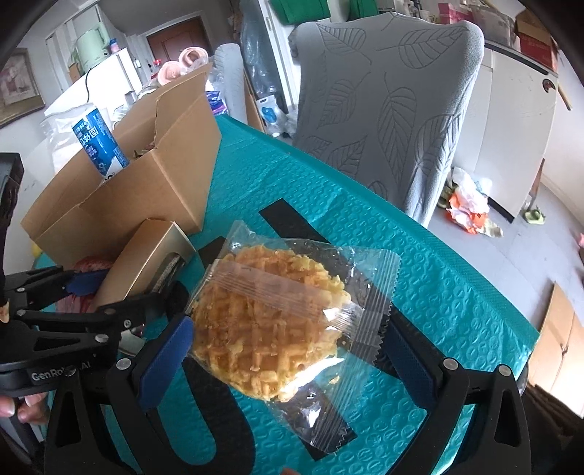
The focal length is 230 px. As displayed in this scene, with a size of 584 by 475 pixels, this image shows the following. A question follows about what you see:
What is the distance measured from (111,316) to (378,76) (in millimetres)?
460

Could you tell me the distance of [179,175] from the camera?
16.6 cm

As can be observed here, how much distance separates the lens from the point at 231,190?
0.22m

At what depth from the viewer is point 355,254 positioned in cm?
13.5

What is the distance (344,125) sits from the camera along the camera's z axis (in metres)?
0.38

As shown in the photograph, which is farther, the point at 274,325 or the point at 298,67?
the point at 298,67

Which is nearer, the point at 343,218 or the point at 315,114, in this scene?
the point at 343,218

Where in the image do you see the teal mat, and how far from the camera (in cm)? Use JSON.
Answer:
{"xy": [456, 292], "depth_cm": 10.1}

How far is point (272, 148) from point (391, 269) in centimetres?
21.2

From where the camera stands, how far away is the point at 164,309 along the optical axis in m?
0.14

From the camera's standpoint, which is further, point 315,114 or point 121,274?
point 315,114

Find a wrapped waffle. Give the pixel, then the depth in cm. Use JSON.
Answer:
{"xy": [270, 322], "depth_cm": 9.8}

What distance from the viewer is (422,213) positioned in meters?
0.31

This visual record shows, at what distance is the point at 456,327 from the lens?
0.295 ft

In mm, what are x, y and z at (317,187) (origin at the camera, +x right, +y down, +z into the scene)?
(27, -55, 193)

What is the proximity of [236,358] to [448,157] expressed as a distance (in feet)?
1.14

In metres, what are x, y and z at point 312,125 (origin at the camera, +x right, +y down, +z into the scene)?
(0.059, -0.285, 0.459)

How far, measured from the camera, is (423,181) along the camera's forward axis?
11.16 inches

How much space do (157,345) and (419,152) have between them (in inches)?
14.26
